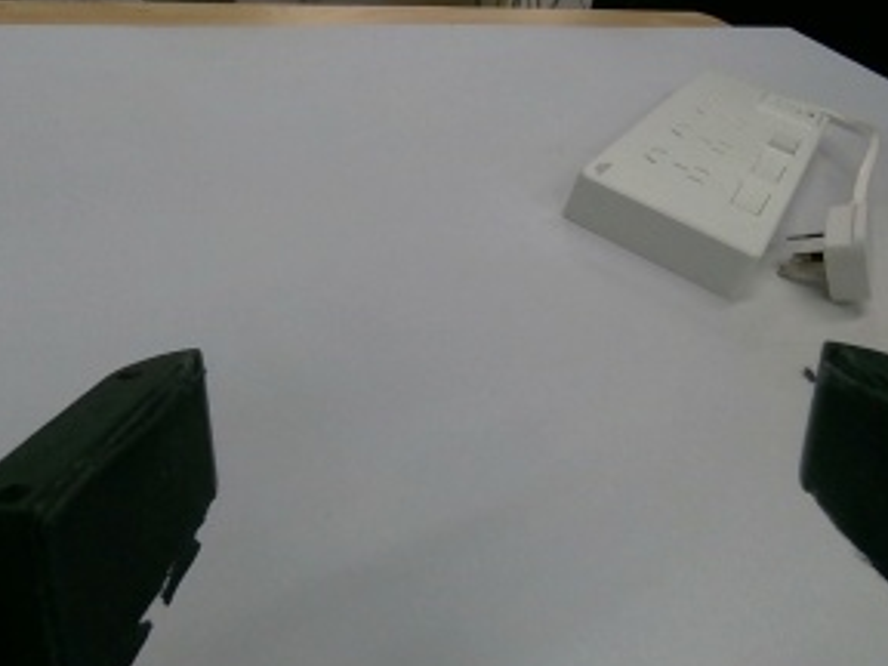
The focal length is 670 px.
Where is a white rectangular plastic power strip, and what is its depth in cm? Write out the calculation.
Position in the image: (686, 192)
Edge pixels: (631, 132), (785, 210)
Size in pixels = √((785 − 631)² + (210 − 132)²) = 173 px
Actual size ≈ 8.3 cm
Depth = focal length × actual size ÷ size in pixels = 670 × 8.3 ÷ 173 = 32.1 cm
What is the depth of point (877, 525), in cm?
7.7
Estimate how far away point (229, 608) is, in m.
0.157
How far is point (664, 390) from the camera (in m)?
0.242
